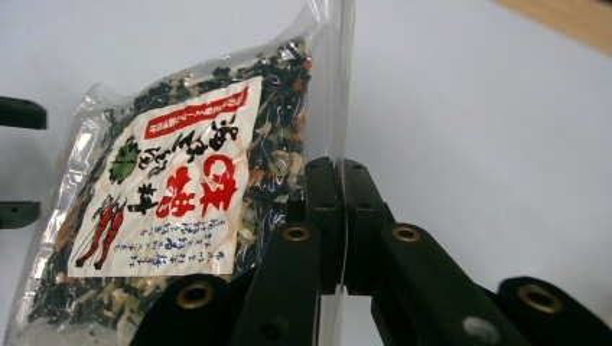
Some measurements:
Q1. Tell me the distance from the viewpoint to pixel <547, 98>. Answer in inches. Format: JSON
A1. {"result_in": 9}

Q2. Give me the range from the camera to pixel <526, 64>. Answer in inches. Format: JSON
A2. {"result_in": 10}

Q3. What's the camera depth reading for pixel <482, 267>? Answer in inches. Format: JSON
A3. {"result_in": 8}

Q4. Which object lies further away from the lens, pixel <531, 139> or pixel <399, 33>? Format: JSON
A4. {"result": "pixel <399, 33>"}

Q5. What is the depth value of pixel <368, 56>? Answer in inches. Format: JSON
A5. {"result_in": 11}

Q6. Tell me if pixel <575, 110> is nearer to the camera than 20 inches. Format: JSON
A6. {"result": true}

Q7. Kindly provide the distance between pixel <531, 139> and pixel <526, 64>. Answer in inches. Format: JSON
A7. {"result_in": 3}

